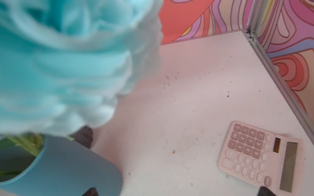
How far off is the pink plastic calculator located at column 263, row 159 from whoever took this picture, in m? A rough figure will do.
0.32 m

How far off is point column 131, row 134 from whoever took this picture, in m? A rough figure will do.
0.44 m

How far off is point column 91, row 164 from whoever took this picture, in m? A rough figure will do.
0.29 m

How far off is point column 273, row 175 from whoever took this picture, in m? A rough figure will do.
0.30 m

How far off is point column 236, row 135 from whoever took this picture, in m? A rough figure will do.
0.37 m

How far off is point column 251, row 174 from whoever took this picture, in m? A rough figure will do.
0.31 m

